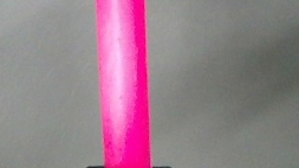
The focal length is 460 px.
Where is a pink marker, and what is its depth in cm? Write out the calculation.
Location: (123, 96)
Edges: (98, 72), (148, 70)
Size in pixels = √((148 - 98)² + (72 - 70)²) = 50 px
True size ≈ 1.6 cm
Depth = focal length × true size / size in pixels = 460 × 1.6 / 50 = 14.7 cm
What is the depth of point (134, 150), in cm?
14.3
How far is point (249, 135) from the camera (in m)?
0.286
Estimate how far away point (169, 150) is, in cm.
29.0
